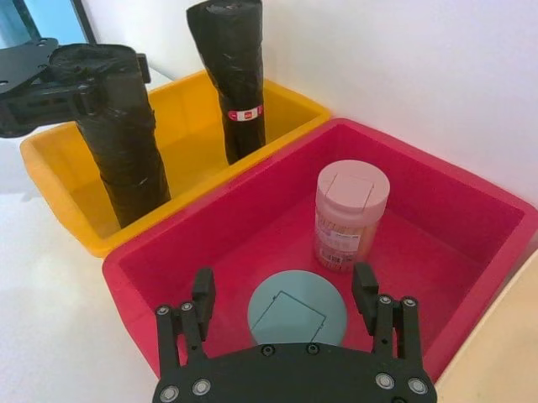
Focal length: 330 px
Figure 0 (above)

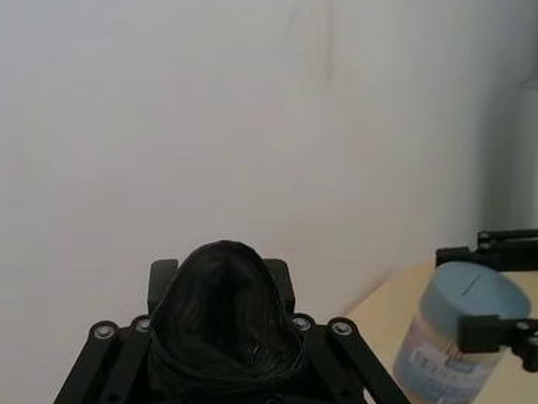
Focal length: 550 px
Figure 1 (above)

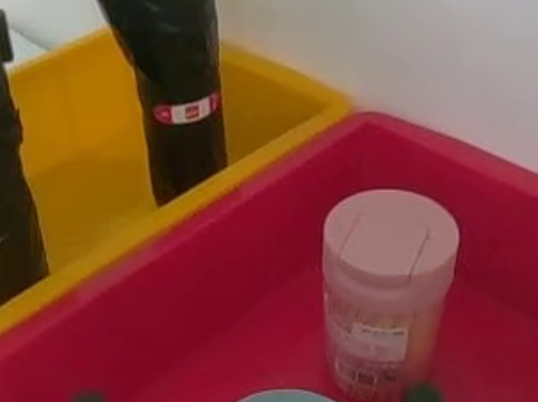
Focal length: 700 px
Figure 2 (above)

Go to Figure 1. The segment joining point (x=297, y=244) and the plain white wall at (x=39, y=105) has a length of 0.298m.
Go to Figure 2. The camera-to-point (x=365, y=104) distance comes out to 0.365m.
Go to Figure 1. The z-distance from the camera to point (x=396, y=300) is 0.654m.
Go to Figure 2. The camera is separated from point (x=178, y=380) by 0.304m.
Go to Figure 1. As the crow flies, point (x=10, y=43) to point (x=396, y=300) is 0.517m.
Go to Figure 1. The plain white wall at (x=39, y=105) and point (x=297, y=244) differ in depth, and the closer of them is the plain white wall at (x=39, y=105).
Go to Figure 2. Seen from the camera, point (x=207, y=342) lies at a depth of 0.317m.
